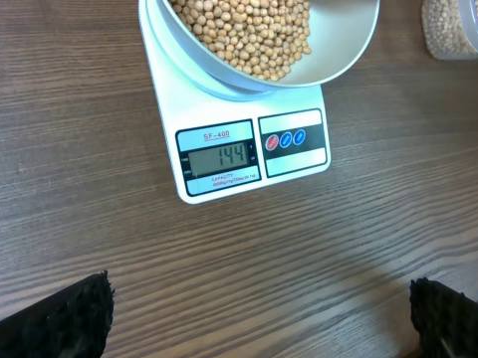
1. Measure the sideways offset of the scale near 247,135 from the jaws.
Close to 1.9cm to the left.
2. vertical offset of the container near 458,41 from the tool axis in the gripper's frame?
The TCP, moving up or down in the gripper frame to center on the container near 458,41, needs to go 5.4cm up.
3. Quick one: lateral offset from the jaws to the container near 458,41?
Approximately 21.2cm to the right.
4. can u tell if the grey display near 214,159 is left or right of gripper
Left, no doubt.
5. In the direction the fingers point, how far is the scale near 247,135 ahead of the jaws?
The scale near 247,135 is 20.0cm ahead.
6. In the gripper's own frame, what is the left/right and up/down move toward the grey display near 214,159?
Move the gripper 4.6cm to the left and 3.3cm down.
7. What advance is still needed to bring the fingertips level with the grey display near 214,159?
Something like 18.2cm.
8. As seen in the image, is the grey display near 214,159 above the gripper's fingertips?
Yes.
